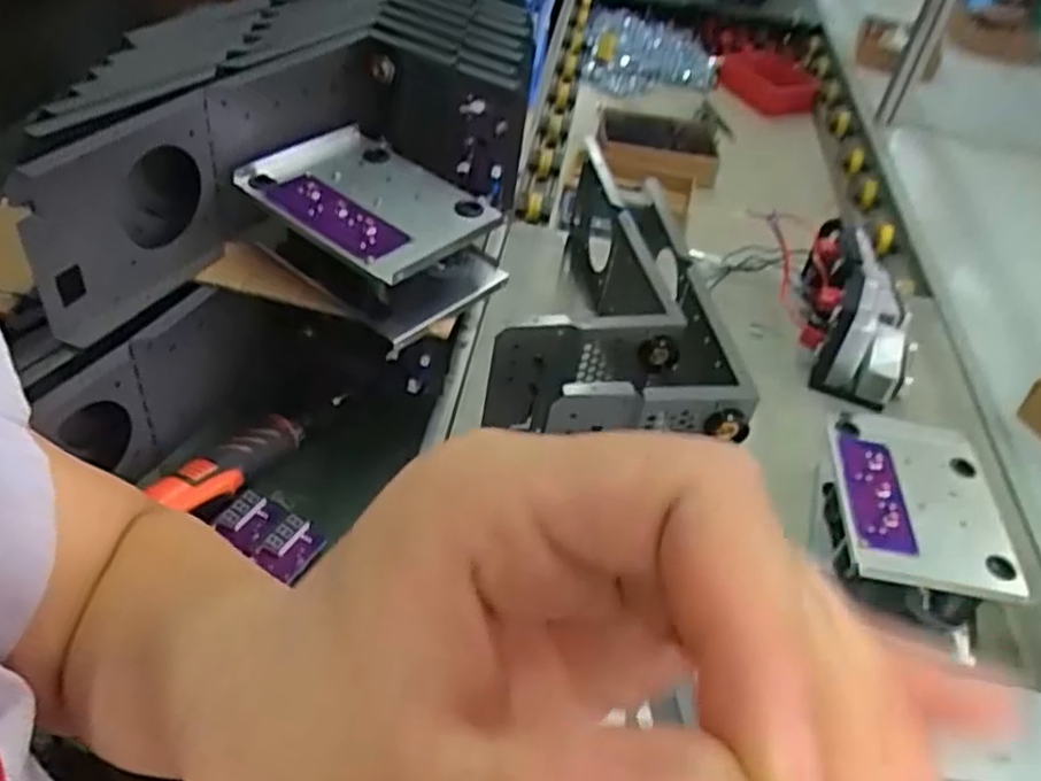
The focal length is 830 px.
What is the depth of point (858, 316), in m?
0.948
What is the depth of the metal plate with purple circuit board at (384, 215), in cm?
78.3
